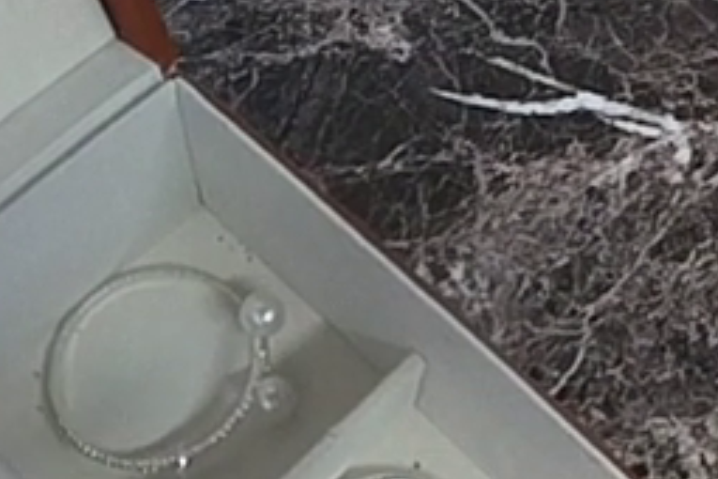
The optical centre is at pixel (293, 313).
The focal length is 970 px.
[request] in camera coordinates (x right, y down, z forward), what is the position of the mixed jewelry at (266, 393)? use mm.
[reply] -7, 19, 239
